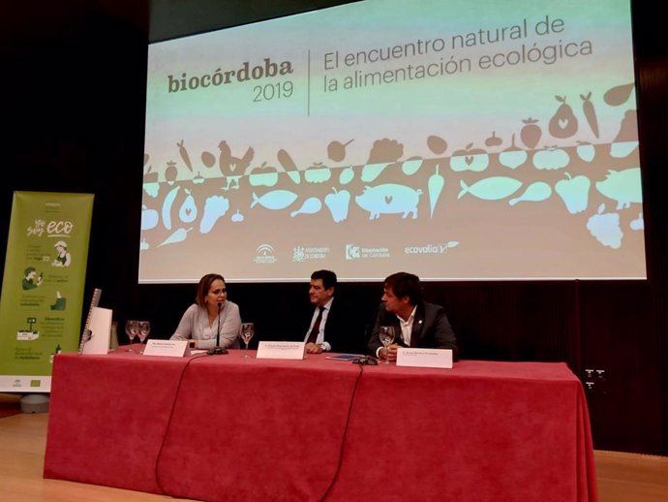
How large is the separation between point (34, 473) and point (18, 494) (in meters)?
0.31

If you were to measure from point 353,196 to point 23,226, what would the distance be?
109 inches

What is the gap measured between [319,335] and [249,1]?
249cm

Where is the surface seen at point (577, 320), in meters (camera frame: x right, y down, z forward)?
(1.51, 0.43, 3.19)

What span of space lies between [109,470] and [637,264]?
2974 mm

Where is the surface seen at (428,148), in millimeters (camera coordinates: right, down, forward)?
(627, -679, 3422)

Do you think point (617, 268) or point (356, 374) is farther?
point (617, 268)

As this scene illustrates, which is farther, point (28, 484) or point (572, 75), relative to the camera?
point (572, 75)

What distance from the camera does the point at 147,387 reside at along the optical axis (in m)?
2.14

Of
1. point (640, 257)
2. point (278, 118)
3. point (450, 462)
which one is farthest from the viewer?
point (278, 118)

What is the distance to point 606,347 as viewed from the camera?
315cm

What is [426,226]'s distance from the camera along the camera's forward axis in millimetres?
3385

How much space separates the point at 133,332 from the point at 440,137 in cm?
223

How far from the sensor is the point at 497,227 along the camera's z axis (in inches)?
127

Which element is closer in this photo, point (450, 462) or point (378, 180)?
point (450, 462)

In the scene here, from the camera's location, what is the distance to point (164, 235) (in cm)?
418

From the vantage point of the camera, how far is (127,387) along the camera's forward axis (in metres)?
2.18

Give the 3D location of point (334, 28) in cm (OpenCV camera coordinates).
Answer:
(0, -162, 376)

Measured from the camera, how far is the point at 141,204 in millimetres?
4375

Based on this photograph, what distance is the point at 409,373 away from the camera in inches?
70.1

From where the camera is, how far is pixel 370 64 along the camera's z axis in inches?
142

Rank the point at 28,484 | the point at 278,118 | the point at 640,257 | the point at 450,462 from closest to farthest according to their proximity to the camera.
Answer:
1. the point at 450,462
2. the point at 28,484
3. the point at 640,257
4. the point at 278,118

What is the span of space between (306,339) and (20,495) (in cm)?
165
